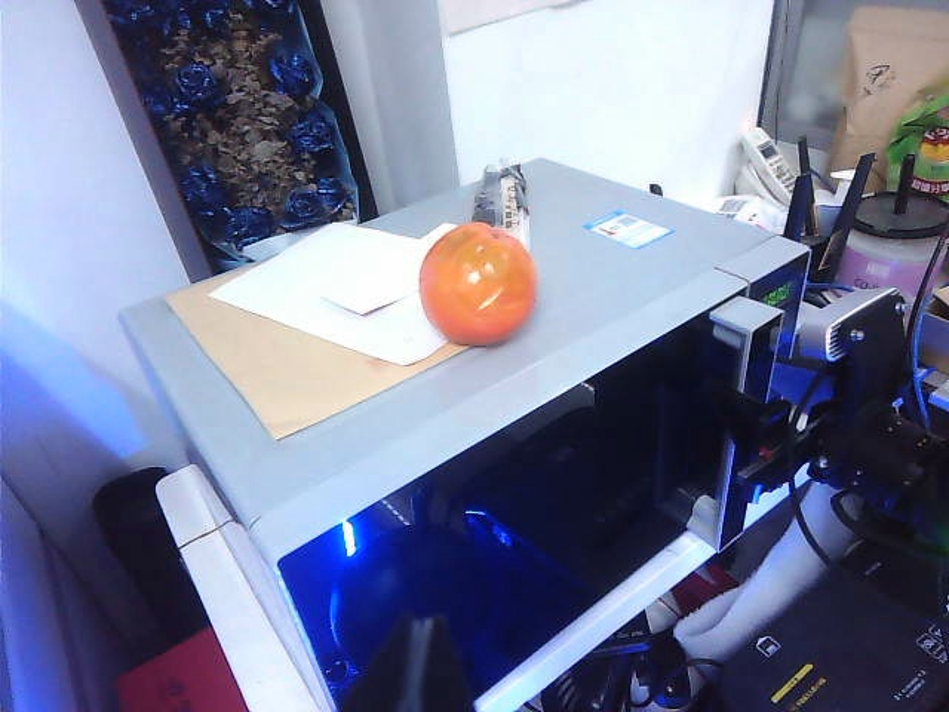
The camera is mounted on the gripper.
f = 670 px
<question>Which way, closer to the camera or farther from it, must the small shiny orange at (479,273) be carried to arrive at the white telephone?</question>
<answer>Farther</answer>
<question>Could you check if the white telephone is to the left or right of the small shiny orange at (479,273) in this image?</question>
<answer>Right</answer>
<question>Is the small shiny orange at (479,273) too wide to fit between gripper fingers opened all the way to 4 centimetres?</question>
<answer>Yes</answer>
